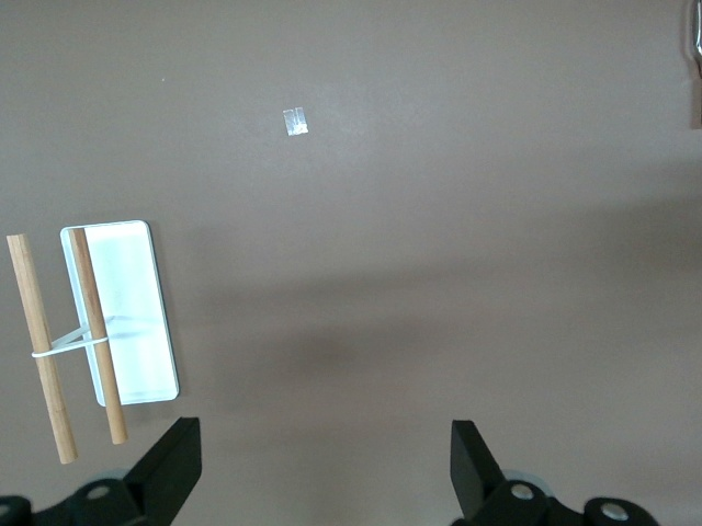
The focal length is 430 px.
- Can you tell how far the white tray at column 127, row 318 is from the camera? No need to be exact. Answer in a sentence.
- Seen from the camera, the white tray at column 127, row 318 lies at a depth of 22 inches.
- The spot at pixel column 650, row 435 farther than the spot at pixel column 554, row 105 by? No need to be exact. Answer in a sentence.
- Depth-wise, the spot at pixel column 650, row 435 exceeds the spot at pixel column 554, row 105 by 3 inches.
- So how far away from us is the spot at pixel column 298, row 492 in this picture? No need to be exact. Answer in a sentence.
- The spot at pixel column 298, row 492 lies at roughly 24 inches from the camera.
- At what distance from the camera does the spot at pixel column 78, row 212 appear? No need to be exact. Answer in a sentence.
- The distance between the lens and the spot at pixel column 78, row 212 is 21 inches.
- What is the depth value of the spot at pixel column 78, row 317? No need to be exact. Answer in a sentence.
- Seen from the camera, the spot at pixel column 78, row 317 lies at a depth of 22 inches.
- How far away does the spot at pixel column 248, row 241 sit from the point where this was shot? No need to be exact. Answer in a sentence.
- The camera is separated from the spot at pixel column 248, row 241 by 21 inches.
